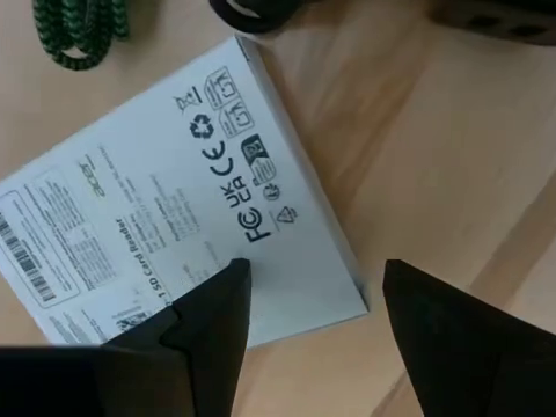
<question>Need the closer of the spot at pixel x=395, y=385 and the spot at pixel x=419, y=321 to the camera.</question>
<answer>The spot at pixel x=419, y=321</answer>
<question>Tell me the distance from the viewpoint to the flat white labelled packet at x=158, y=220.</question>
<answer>About 11.4 cm</answer>
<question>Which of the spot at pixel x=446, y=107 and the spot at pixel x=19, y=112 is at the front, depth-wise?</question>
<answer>The spot at pixel x=446, y=107</answer>
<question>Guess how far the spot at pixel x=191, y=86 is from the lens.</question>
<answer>About 10.0 cm</answer>
